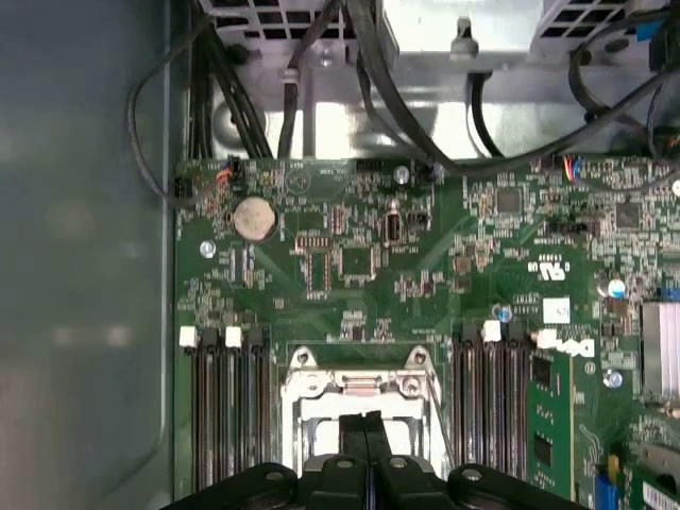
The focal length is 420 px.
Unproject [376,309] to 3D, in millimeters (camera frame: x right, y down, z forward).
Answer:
(19, 24, 203)

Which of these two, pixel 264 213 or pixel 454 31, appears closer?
pixel 454 31

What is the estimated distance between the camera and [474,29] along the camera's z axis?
12.4cm

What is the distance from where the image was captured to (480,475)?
0.104 metres

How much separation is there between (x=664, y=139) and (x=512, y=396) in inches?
5.73

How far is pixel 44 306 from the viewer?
119mm

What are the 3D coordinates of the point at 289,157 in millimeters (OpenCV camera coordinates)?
(-25, -53, 222)

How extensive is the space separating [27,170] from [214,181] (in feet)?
0.262

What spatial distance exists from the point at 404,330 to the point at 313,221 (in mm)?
68

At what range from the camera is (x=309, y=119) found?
0.222 m

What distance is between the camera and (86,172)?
13.9cm

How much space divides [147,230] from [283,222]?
61 millimetres

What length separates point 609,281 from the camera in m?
0.202

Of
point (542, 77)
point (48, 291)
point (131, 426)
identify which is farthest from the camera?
point (542, 77)

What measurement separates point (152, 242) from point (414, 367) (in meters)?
0.134

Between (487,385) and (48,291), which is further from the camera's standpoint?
(487,385)

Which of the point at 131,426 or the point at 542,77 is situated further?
the point at 542,77

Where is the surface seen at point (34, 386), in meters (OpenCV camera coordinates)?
(-0.083, 0.035, 0.115)

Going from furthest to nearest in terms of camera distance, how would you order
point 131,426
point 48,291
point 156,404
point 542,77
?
point 542,77 > point 156,404 > point 131,426 > point 48,291

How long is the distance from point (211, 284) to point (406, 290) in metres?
0.094

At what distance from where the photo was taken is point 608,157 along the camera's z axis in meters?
0.205

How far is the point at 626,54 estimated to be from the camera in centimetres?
22.0

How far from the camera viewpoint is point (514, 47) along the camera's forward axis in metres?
0.124
